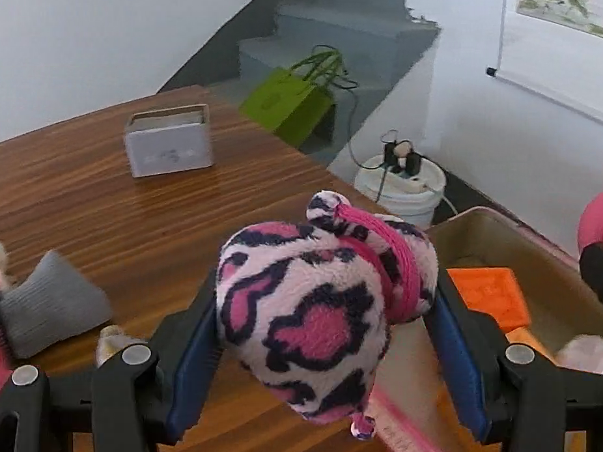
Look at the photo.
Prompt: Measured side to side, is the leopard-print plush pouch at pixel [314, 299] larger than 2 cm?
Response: yep

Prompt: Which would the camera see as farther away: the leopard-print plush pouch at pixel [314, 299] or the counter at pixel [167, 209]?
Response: the counter

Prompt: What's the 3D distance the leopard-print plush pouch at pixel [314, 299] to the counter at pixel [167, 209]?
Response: 37.2 cm

